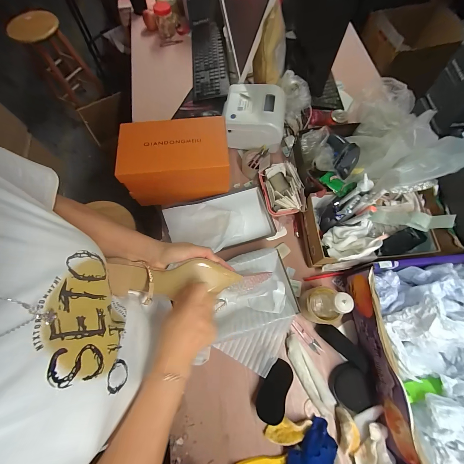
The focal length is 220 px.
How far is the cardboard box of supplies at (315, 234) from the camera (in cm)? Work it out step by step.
Opposite edges: (302, 230), (442, 213)
True size: about 38.2 cm
Apparent size = sqrt((442 - 302)^2 + (230 - 213)^2) = 141 px
Distance = focal length * true size / apparent size = 220 * 38.2 / 141 = 59.6 cm
